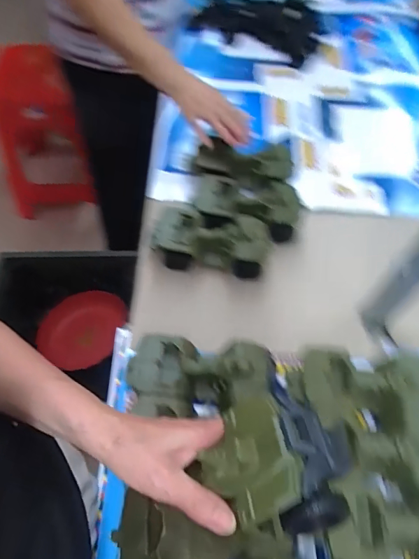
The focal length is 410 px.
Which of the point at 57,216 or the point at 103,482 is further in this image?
the point at 57,216

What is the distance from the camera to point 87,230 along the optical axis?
60.84 inches

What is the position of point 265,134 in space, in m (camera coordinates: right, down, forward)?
(0.114, -0.297, 0.845)

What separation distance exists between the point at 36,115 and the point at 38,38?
0.707ft

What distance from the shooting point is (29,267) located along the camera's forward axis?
44.35 inches

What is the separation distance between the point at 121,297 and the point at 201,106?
630 millimetres

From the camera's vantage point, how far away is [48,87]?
120.8 centimetres

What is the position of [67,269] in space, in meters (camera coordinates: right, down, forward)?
(-0.395, -0.027, 1.138)

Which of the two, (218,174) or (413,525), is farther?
(218,174)

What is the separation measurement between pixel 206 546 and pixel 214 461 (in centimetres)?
7.6

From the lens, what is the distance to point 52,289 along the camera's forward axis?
1153mm

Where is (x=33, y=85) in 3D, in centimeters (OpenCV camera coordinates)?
(-55.6, -60.8, 129.8)

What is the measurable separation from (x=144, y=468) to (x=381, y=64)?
1.073 metres

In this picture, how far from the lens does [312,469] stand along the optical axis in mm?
251

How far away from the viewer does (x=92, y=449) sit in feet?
1.003

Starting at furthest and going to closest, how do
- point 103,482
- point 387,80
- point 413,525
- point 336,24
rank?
point 336,24
point 387,80
point 103,482
point 413,525

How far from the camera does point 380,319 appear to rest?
0.622 meters

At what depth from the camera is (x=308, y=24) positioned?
102.3 centimetres

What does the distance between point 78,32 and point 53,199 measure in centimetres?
78.8

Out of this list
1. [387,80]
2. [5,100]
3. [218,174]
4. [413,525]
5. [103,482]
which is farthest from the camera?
[5,100]

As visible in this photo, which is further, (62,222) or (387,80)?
(62,222)

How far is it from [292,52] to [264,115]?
208mm

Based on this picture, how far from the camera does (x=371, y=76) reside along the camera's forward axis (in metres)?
0.944
